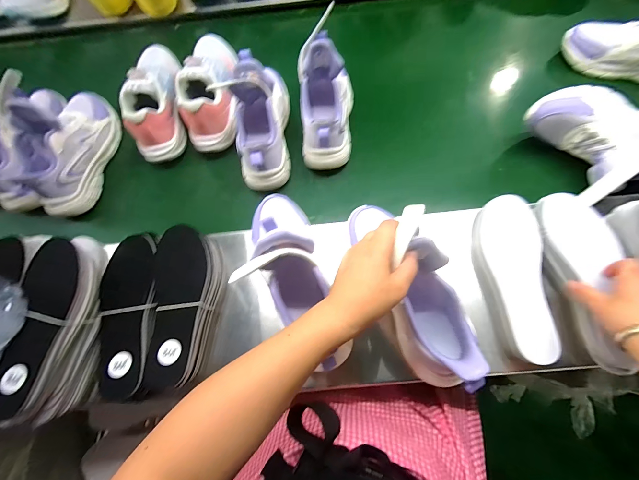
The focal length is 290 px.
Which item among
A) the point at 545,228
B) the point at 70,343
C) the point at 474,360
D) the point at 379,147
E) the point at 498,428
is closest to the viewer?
the point at 474,360

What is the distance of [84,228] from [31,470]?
625 mm

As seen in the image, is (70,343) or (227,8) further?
(227,8)

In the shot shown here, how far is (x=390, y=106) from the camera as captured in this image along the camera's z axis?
55.7 centimetres

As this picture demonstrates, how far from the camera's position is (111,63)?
2.297 feet

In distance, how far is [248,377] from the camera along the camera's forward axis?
23.0cm

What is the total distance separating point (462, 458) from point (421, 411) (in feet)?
0.230

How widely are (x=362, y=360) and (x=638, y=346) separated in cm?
34.9

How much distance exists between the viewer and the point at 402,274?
27.2 cm

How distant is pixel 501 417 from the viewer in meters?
0.991

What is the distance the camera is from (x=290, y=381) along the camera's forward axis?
0.785 feet

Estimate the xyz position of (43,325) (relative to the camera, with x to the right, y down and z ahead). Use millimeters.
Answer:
(-359, 111, 374)

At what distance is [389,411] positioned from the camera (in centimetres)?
39.4

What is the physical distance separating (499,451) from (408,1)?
1387 millimetres

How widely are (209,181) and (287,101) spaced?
0.222 metres

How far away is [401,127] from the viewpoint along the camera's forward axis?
542mm

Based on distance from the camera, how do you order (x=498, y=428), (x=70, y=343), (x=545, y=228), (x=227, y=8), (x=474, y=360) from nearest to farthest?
(x=474, y=360) < (x=70, y=343) < (x=545, y=228) < (x=227, y=8) < (x=498, y=428)

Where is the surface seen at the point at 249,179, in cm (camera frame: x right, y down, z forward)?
(-12.3, -10.5, 50.0)

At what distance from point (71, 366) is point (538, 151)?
31.09 inches

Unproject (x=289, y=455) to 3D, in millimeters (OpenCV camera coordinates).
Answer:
(-33, 240, 320)

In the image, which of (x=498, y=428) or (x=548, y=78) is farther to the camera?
(x=498, y=428)

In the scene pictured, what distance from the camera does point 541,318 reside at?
0.373m
